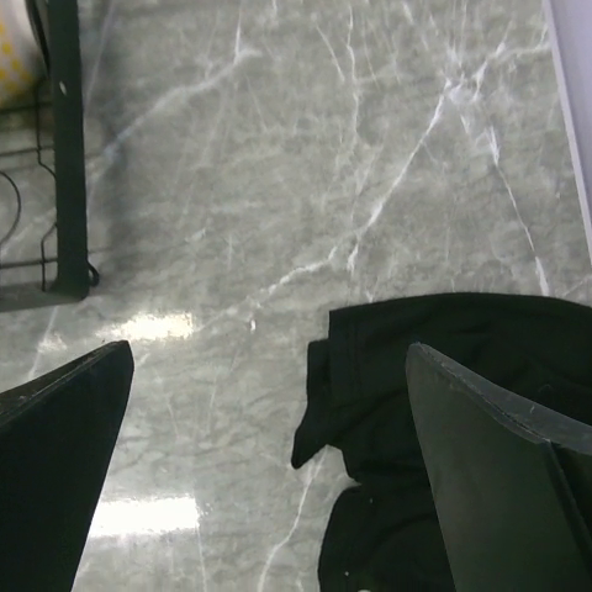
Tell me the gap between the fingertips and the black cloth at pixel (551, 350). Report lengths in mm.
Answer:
about 269 millimetres
